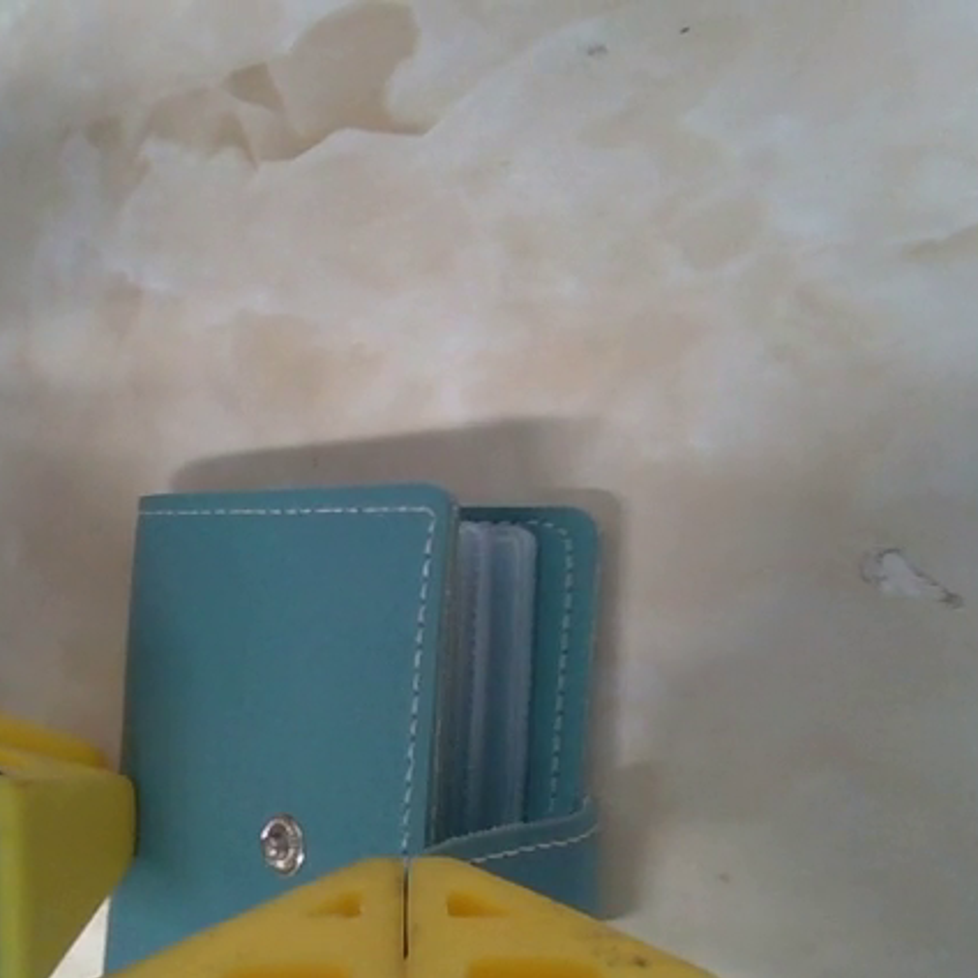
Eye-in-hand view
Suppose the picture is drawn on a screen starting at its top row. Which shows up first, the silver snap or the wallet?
The wallet.
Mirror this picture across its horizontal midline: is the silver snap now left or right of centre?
Left.
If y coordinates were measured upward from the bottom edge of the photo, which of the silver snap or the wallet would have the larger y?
The wallet.
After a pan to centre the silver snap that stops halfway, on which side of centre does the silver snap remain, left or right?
Left.
